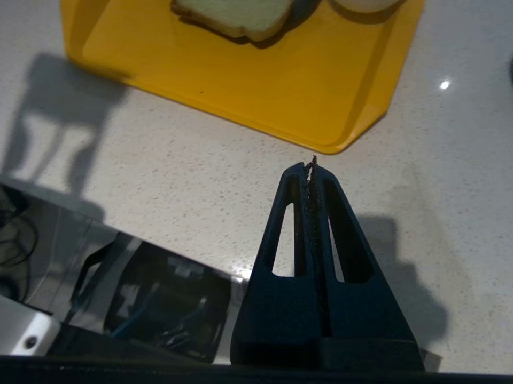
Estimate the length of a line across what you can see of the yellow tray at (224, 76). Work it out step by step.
True span ≈ 33.9 cm
Edges: (107, 76), (397, 76)
Span in pixels = 397 − 107 = 290 px
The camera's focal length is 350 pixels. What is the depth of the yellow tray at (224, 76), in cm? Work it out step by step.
Distance from the camera = focal length × true span / span in pixels = 350 × 33.9 / 290 = 40.9 cm
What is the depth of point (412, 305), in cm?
35.4
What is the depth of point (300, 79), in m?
0.412
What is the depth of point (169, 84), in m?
0.421
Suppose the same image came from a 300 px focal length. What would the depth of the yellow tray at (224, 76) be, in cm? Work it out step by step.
Distance from the camera = focal length × true span / span in pixels = 300 × 33.9 / 290 = 35.1 cm
